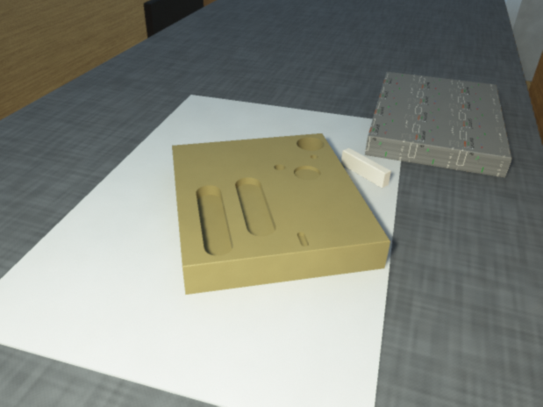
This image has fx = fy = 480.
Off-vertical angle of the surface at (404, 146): 1 degree
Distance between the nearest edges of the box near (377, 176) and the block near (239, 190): 17 millimeters
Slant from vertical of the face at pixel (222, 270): 0 degrees
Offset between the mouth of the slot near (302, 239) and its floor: 4 millimeters
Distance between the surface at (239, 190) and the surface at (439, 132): 245 millimeters
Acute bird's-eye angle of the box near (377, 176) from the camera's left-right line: 51 degrees
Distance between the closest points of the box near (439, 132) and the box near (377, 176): 26 millimeters
